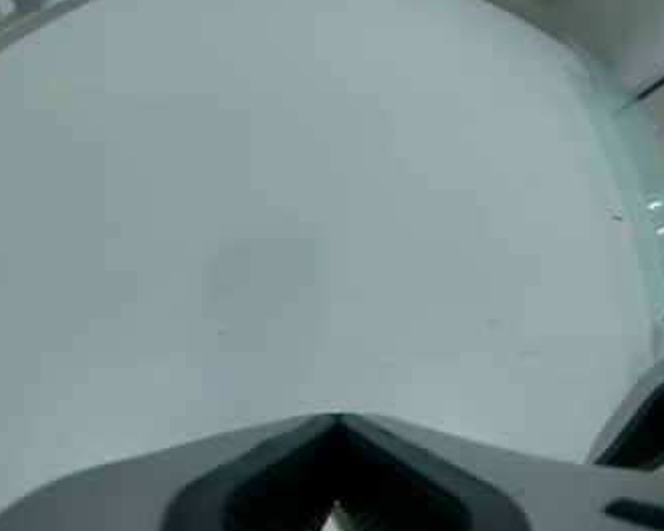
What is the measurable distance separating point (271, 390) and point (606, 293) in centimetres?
99.1

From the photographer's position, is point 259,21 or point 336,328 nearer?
point 336,328

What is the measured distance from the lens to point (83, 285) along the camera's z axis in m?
0.417

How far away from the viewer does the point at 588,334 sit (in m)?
0.680

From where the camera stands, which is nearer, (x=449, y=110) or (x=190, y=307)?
(x=190, y=307)

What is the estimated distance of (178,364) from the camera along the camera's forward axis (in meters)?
0.431

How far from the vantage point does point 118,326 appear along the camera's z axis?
0.419 meters

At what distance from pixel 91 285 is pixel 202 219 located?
0.714ft

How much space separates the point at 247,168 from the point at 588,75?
5.751ft

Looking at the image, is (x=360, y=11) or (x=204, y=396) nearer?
(x=204, y=396)

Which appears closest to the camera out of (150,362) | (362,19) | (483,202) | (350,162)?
(150,362)

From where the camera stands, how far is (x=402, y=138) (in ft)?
2.177

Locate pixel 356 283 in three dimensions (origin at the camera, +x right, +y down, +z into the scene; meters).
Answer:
(0.043, 0.033, 0.542)

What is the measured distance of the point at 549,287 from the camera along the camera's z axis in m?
0.676

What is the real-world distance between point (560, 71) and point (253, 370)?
1.708 meters

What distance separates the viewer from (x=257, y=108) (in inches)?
23.05

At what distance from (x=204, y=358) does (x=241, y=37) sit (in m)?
0.729

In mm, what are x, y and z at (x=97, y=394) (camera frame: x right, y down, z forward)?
(-364, 200, 383)

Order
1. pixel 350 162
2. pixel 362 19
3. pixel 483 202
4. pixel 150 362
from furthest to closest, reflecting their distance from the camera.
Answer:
pixel 362 19 → pixel 483 202 → pixel 350 162 → pixel 150 362

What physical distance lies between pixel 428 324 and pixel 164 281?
475 millimetres

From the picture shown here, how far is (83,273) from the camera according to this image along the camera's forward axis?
0.422 metres

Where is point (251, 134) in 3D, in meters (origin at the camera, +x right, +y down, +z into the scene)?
(-0.160, -0.261, 0.566)

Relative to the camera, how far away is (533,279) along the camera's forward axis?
66.5cm
